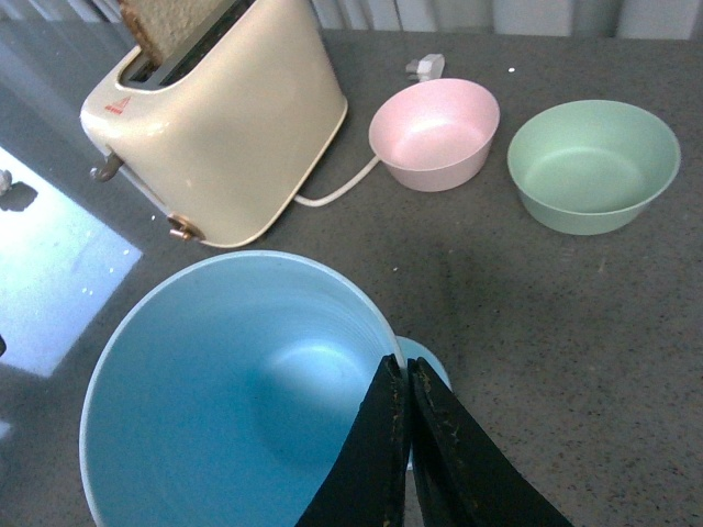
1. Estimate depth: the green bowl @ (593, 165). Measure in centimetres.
37.1
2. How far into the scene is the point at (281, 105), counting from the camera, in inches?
15.2
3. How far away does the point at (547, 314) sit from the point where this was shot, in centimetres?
32.6
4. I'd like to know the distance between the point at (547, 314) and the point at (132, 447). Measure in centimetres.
29.3
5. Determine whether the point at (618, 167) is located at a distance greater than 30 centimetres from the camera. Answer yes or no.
yes
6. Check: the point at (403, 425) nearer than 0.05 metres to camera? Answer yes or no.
no
